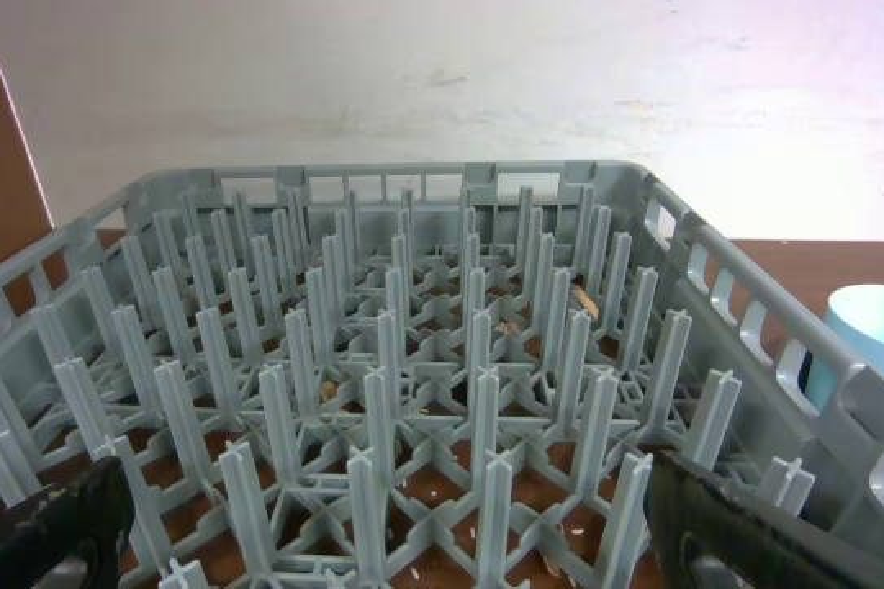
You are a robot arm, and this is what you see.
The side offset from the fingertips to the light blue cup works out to 11.2 inches to the right.
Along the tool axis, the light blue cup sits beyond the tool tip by 8.1 inches.
